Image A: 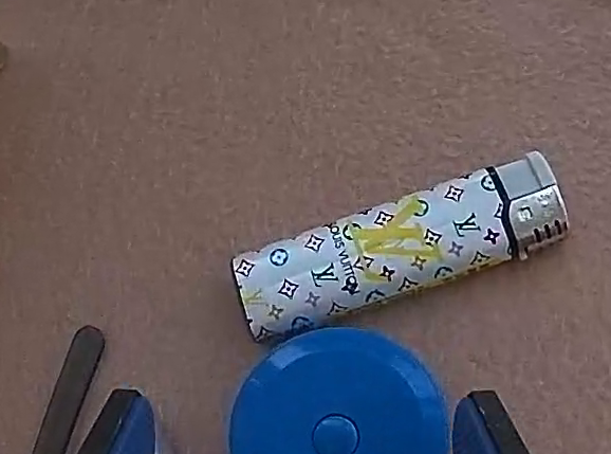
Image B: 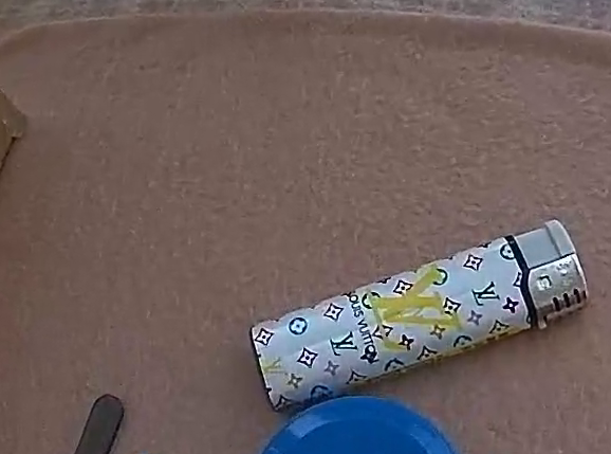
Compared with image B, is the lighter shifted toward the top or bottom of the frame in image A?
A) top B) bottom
A
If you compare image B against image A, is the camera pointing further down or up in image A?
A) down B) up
A
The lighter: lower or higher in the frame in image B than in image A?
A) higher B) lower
B
